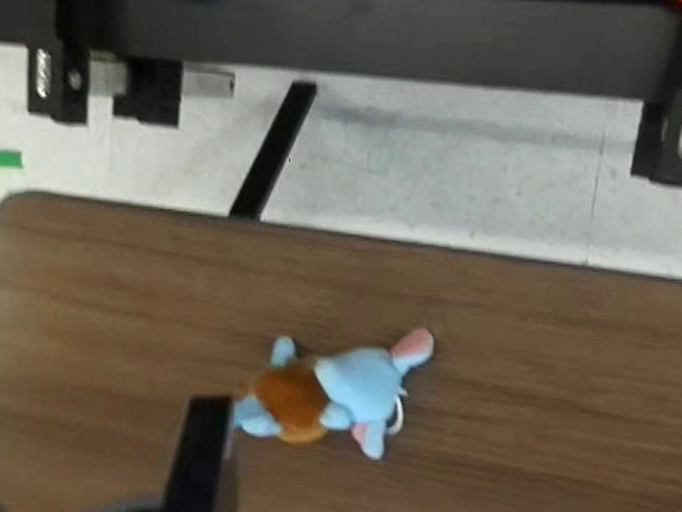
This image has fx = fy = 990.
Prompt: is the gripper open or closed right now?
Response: I can't tell, since only one dark finger is clearly visible at the bottom edge.

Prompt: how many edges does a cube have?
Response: 12

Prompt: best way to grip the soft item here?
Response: gently, around the middle of its body

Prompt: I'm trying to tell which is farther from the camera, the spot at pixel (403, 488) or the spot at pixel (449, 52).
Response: The spot at pixel (403, 488).

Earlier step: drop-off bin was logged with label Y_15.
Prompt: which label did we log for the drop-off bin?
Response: Y_15

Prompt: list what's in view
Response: plush toy, wooden tabletop, black gripper finger, dark metal frame, pale floor

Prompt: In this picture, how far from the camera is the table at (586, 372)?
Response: About 50.0 centimetres.

